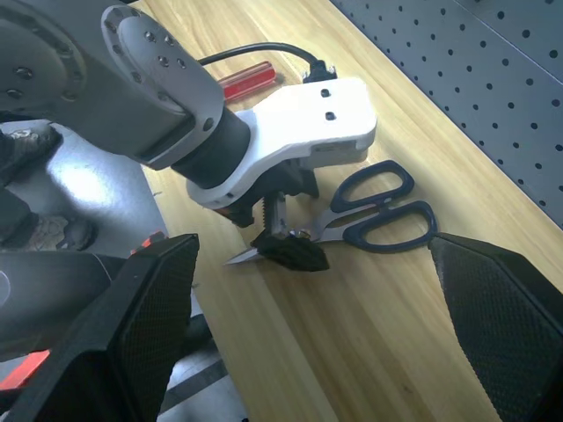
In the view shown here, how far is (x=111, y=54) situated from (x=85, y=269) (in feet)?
0.85

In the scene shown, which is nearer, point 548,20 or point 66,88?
point 66,88

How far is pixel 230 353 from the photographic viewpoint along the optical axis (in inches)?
10.45

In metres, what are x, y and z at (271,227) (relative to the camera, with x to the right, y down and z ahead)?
(-0.004, 0.012, 0.242)

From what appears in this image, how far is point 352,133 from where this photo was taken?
190mm

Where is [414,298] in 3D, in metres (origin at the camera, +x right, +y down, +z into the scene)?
(0.110, 0.070, 0.274)

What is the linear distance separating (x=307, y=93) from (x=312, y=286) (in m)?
0.15

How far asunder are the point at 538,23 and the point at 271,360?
0.31 m

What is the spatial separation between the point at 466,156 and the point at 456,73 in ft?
0.26

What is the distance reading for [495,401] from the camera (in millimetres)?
73

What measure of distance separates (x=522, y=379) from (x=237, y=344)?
8.97 inches

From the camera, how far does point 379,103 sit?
36.3 centimetres

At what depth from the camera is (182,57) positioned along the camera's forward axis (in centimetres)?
17.3

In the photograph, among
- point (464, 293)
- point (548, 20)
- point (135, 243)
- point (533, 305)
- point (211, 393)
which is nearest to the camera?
point (533, 305)

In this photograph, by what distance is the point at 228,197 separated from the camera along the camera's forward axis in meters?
0.21

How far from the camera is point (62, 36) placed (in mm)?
126

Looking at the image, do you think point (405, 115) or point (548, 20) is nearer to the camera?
point (548, 20)

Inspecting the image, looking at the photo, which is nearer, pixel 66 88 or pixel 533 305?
pixel 533 305

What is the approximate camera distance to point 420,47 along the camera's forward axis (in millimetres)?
355

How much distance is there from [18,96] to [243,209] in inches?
5.55

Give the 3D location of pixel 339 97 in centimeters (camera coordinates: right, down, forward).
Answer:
(3.6, -6.6, 20.0)

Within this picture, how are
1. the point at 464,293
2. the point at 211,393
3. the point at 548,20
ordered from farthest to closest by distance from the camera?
the point at 211,393 → the point at 548,20 → the point at 464,293

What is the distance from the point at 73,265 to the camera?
332mm
